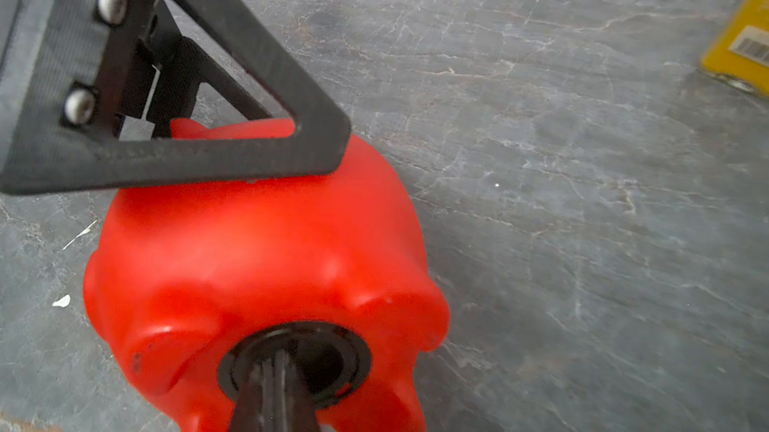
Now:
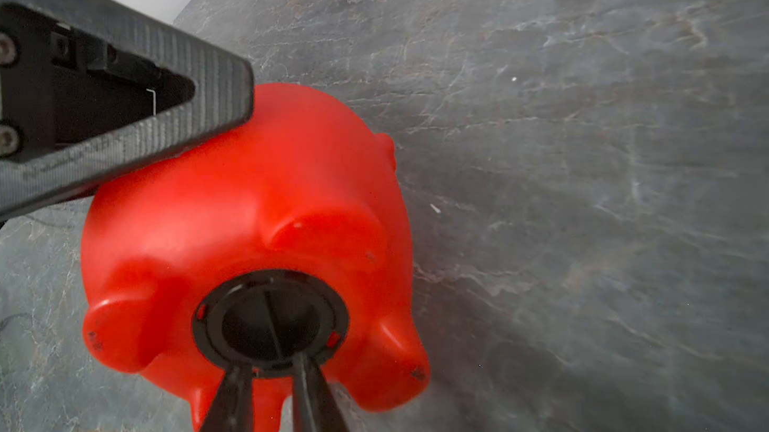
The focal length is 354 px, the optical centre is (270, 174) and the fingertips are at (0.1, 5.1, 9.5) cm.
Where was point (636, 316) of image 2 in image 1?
[568, 411]
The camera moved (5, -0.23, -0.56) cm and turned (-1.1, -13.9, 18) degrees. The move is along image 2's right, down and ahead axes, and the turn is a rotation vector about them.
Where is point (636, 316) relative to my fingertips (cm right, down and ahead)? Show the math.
Same point in image 1: (568, 411)
Lens distortion: small
Without the rotation = (568, 411) rotated by (1.1, 13.9, -18) degrees = (839, 326)
Disparity in x = 839 − 636 = 203 px
Pixels from centre = 839 − 270 = 569 px
Depth = (focal length × move right − pixels from centre × move ahead) / disparity = (354 × 5 − 569 × (-0.56)) / 203 = (1770 − (-318.64)) / 203 = 2088.64 / 203 = 10.3 cm
Right of the camera ≈ 10.7 cm
Down from the camera ≈ 3.9 cm
Offset = (right, down, depth) − fingertips = (10.7, 3.9, 10.3) − (0.1, 5.1, 9.5) = (10.6, -1.2, 0.8) cm
Between the fingers? no
